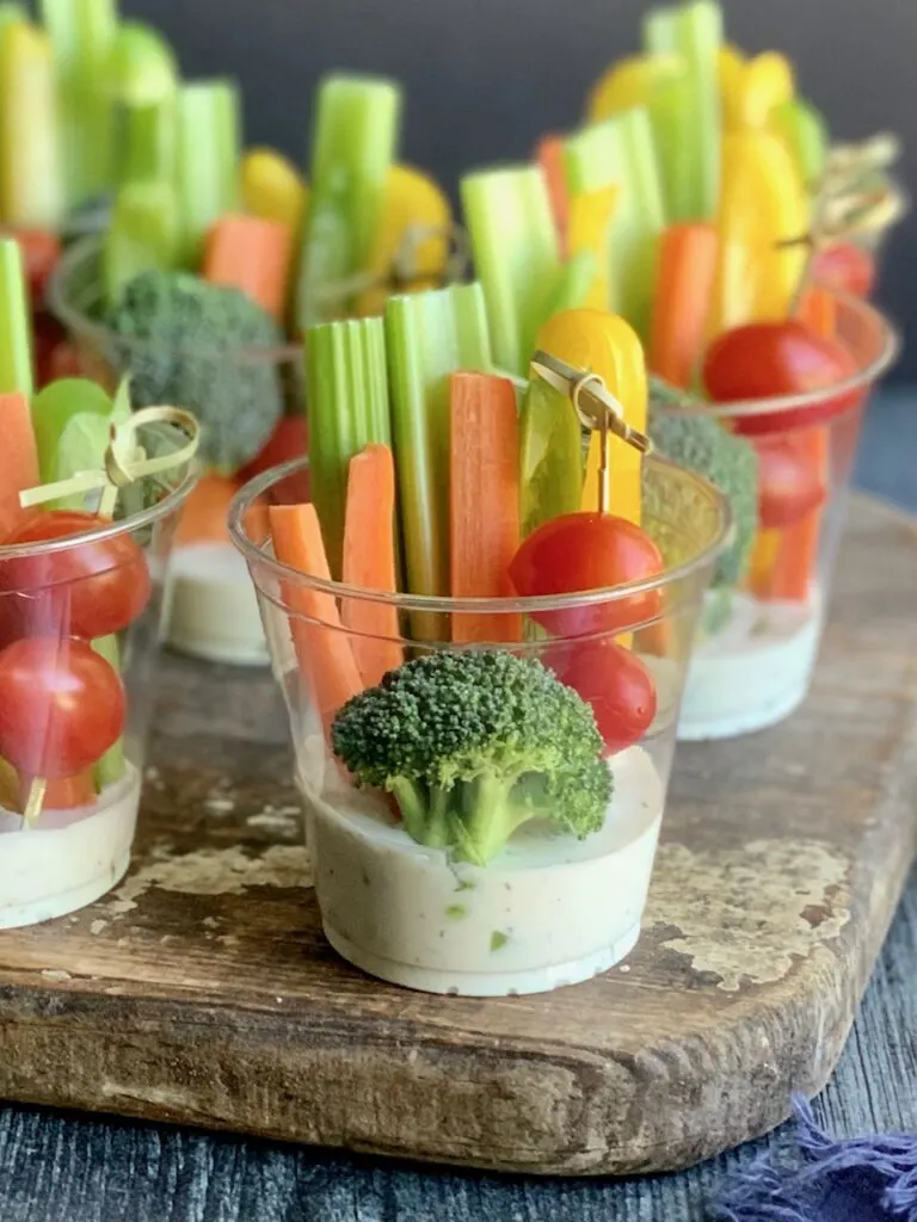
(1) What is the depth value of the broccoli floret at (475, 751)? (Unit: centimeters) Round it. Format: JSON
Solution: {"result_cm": 47}
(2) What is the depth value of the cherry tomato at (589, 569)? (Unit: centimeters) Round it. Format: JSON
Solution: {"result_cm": 49}
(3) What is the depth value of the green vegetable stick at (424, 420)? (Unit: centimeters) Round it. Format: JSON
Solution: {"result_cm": 52}
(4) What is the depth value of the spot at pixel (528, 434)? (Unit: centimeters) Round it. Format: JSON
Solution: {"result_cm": 51}
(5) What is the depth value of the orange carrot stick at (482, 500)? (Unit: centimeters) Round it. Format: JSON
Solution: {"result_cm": 50}
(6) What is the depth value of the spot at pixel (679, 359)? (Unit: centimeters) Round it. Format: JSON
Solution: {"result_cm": 63}
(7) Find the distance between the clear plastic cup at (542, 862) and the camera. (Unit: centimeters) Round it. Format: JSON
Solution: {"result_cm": 49}
